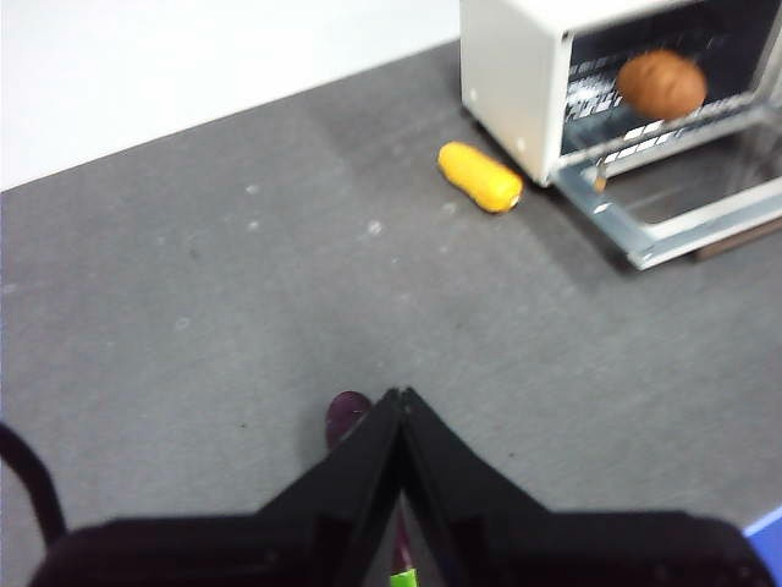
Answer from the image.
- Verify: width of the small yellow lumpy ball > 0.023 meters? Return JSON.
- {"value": true}
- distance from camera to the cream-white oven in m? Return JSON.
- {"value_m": 0.58}
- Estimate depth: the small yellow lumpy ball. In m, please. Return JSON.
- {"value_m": 0.61}
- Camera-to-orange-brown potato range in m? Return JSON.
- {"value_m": 0.53}
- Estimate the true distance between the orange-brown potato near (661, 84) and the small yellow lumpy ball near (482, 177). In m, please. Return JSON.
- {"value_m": 0.19}
